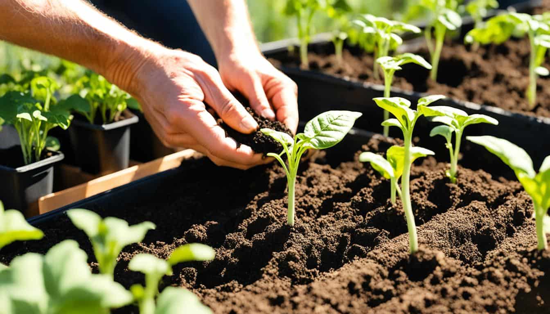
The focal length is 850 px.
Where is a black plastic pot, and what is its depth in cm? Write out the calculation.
Location: (102, 144)
Edge pixels: (75, 153), (138, 119)
Apparent size = √((138 − 75)² + (153 − 119)²) = 72 px
True size ≈ 8.3 cm
Depth = focal length × true size ÷ apparent size = 850 × 8.3 ÷ 72 = 98.0 cm
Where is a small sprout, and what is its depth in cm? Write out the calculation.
Location: (407, 129)
Edge pixels: (404, 98), (411, 252)
Apparent size = √((411 − 404)² + (252 − 98)²) = 154 px
True size ≈ 13.4 cm
Depth = focal length × true size ÷ apparent size = 850 × 13.4 ÷ 154 = 74.0 cm
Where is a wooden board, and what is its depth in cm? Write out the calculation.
Location: (110, 181)
Edge pixels: (29, 212), (196, 153)
Apparent size = √((196 − 29)² + (212 − 153)²) = 177 px
True size ≈ 19.4 cm
Depth = focal length × true size ÷ apparent size = 850 × 19.4 ÷ 177 = 93.2 cm
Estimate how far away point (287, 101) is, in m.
0.926
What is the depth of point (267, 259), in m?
0.751
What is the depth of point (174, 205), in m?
0.852
